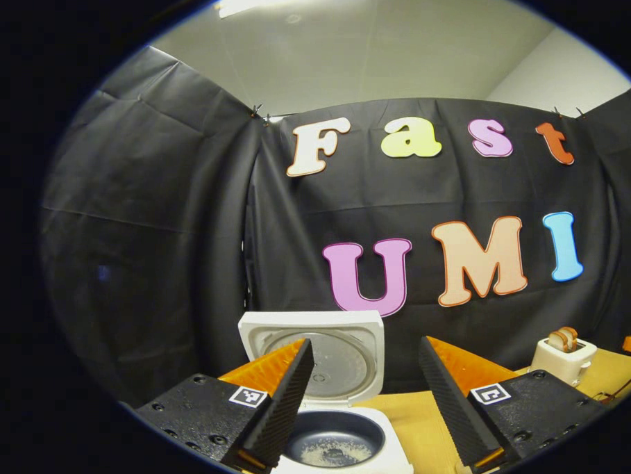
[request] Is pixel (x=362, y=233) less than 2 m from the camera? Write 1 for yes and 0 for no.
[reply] 1
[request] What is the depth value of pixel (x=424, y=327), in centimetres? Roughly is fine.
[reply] It's roughly 57 cm from the lens.
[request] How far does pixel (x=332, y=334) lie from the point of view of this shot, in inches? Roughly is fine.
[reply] I'd say 12 in.
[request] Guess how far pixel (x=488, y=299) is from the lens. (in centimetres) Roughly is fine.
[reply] The camera is 50 cm from pixel (x=488, y=299).
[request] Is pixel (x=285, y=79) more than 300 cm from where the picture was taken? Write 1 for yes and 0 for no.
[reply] 0
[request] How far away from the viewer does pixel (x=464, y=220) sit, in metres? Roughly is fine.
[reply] Looks like 0.56 m.
